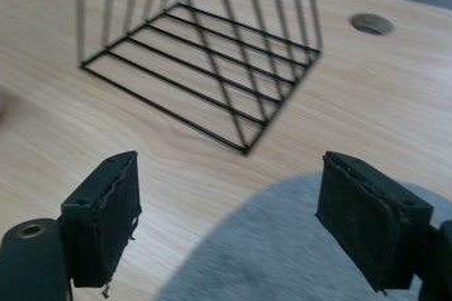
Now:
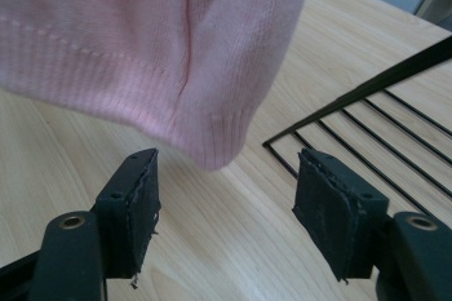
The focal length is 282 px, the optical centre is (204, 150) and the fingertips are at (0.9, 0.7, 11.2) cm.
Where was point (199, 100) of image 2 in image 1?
out of view
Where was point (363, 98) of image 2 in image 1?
[165, 14]
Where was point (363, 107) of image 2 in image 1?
[169, 21]
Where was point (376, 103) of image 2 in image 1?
[180, 17]
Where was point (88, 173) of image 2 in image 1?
out of view
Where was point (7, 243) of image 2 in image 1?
out of view
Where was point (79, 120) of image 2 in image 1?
out of view
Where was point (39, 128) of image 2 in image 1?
out of view
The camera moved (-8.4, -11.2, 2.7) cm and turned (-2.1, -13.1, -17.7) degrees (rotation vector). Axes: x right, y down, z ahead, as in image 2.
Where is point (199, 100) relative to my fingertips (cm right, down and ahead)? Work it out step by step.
Match in image 1: out of view, so can't triangulate
Depth by eye: about 15.0 cm
Right of the camera = (x - centre x) * depth / focal length = (199 - 204) * 15.0 / 282 = -0.3 cm
Down from the camera = (y - centre y) * depth / focal length = (100 - 150) * 15.0 / 282 = -2.7 cm
Offset = (right, down, depth) - fingertips = (-0.3, -2.7, 15.0) - (0.9, 0.7, 11.2) = (-1.2, -3.4, 3.8) cm
Would closing now pinch that exact spot? no
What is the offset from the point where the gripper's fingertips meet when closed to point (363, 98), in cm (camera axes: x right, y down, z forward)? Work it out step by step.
Match in image 1: (165, 14)
Lens distortion: small
With the camera's turn undone = (165, 14) rotated by (2.1, 13.1, 17.7) degrees = (275, 4)
Shift in y = 4 - 98 = -94 px
Pixels from centre = 4 - 150 = -146 px
Depth = (focal length * move down - pixels from centre * move ahead) / shift = (282 * (-11.2) - (-146) * 2.7) / (-94) = (-3158.4 - (-394.2)) / (-94) = -2764.2 / (-94) = 29.4 cm
Right of the camera: about 16.7 cm
Down from the camera: about -5.5 cm
Offset = (right, down, depth) - fingertips = (16.7, -5.5, 29.4) - (0.9, 0.7, 11.2) = (15.8, -6.2, 18.2) cm
Would closing now pinch that exact spot? no
